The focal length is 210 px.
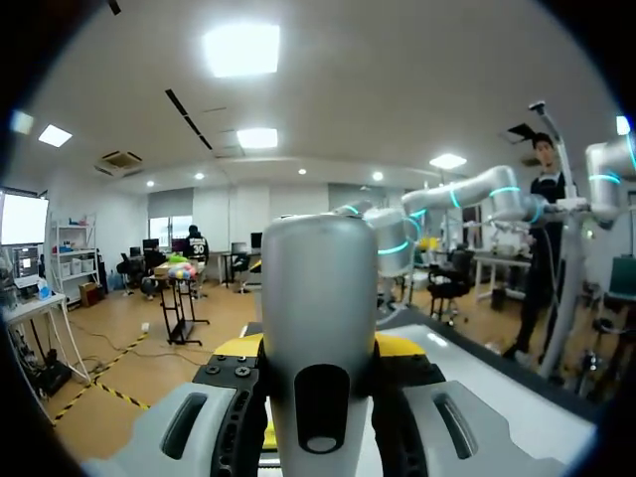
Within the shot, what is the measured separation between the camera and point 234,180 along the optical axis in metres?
4.448

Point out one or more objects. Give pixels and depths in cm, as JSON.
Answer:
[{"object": "probe", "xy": [318, 317], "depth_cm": 7.2}]

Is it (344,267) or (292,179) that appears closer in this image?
(344,267)

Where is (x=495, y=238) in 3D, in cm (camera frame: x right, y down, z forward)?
(293.5, -13.4, 270.5)

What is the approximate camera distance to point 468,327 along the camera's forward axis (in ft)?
6.388

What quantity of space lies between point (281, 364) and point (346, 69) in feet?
7.268

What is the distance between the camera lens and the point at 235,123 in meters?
2.306

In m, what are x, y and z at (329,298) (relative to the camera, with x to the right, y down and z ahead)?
(0.002, 0.019, 0.073)

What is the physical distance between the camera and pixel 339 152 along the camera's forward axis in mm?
3568

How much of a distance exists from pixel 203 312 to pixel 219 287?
163.5cm

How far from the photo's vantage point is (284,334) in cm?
7.4

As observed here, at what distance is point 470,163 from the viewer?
3439 millimetres

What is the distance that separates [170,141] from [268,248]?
3558 mm

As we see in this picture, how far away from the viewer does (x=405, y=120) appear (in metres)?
2.334

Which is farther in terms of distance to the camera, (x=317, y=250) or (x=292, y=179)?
(x=292, y=179)

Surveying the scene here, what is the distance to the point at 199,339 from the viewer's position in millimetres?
1849

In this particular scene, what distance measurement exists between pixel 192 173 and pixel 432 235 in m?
5.692

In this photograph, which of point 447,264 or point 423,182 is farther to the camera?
point 423,182
